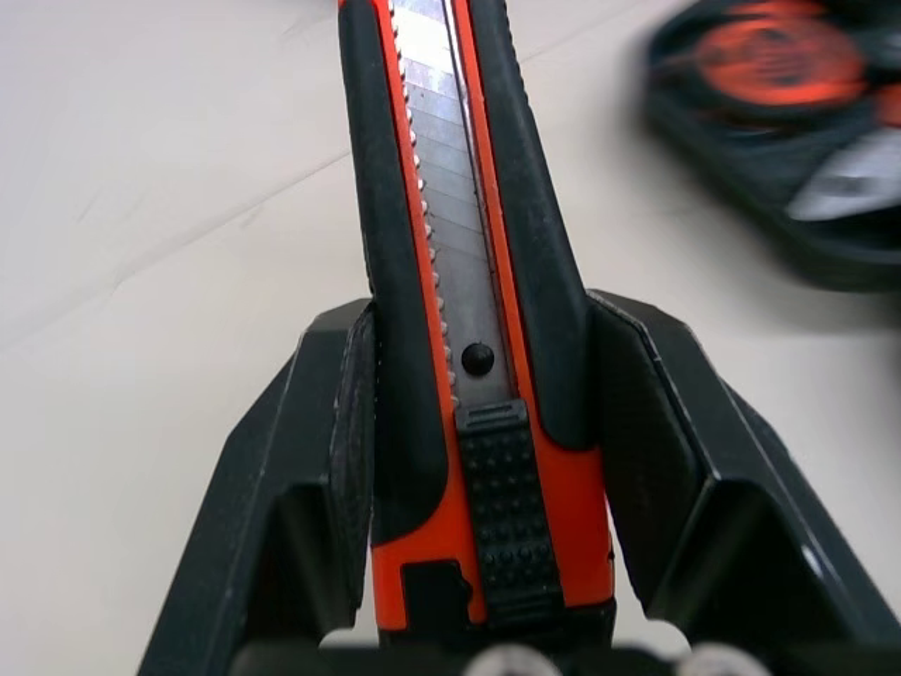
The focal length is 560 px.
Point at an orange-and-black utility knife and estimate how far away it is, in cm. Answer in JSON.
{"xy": [493, 535], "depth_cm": 7.9}
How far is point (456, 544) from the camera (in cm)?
7.9
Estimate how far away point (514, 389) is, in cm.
8.4
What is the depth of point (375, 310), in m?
0.091
